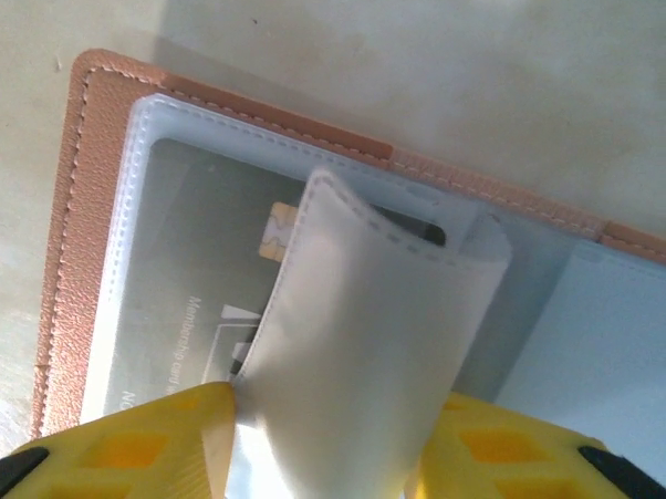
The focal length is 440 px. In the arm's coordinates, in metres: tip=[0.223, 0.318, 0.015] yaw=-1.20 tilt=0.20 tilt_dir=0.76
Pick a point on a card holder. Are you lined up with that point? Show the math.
Card holder: pixel (74, 243)
Going straight down, the gripper lands at: (315, 402)
Gap right in the image ~ -0.053 m
Gap up in the image ~ 0.032 m
Image right, in the arm's axes = (cos(yaw), sin(yaw)) = (cos(-1.20), sin(-1.20)) = (0.362, -0.932)
Image up, in the arm's axes = (-sin(yaw), cos(yaw)) = (0.932, 0.362)
Move = gap right * image right + gap up * image up = -0.053 * (0.362, -0.932) + 0.032 * (0.932, 0.362) = (0.011, 0.061) m
Goal = tip + move = (0.223, 0.318) + (0.011, 0.061) = (0.234, 0.379) m
Distance to move = sqrt(0.011**2 + 0.061**2) = 0.062 m
Lined up (within 0.02 m)? 0.062 >= 0.02, so no
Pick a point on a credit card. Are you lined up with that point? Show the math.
Credit card: pixel (180, 289)
Going straight down, the gripper lands at: (315, 402)
Gap right in the image ~ -0.028 m
Gap up in the image ~ 0.025 m
Image right, in the arm's axes = (cos(yaw), sin(yaw)) = (cos(-1.20), sin(-1.20)) = (0.362, -0.932)
Image up, in the arm's axes = (-sin(yaw), cos(yaw)) = (0.932, 0.362)
Move = gap right * image right + gap up * image up = -0.028 * (0.362, -0.932) + 0.025 * (0.932, 0.362) = (0.013, 0.035) m
Goal = tip + move = (0.223, 0.318) + (0.013, 0.035) = (0.236, 0.353) m
Distance to move = sqrt(0.013**2 + 0.035**2) = 0.037 m
Lined up (within 0.02 m)? 0.037 >= 0.02, so no
